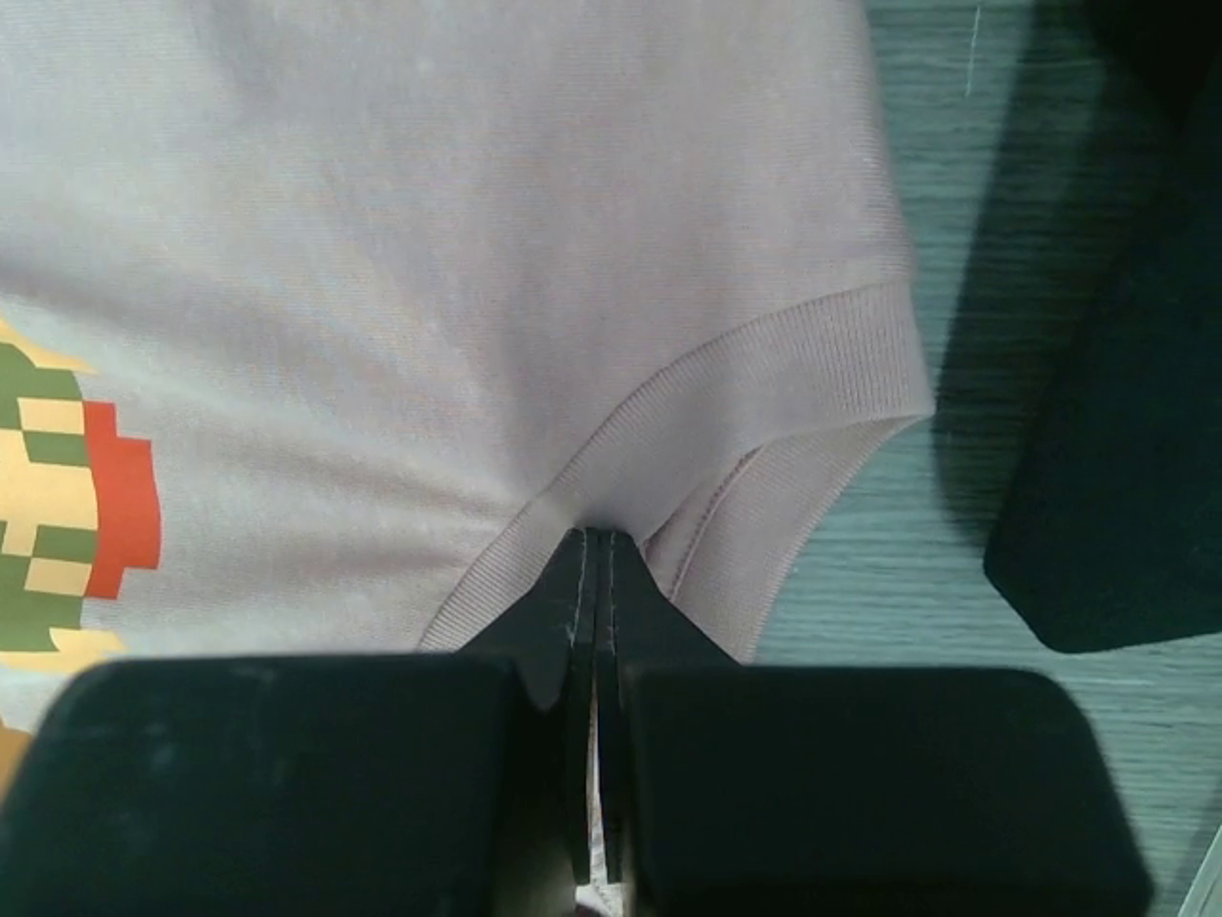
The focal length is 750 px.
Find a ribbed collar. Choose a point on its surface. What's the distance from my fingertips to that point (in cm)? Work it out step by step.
Where the fingertips would meet: at (599, 548), depth ≈ 14.9 cm
Ribbed collar: at (764, 390), depth ≈ 13.9 cm
Forward = object depth − fingertip depth = 13.9 − 14.9 = -1.0 cm
Right of the fingertips ≈ 3.1 cm
Down from the fingertips ≈ -3.0 cm
Distance = √(forward² + right² + down²) = √((-1.0)² + 3.1² + (-3.0)²) = 4.4 cm
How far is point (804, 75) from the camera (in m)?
0.120
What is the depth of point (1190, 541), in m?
0.119
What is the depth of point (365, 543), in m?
0.150
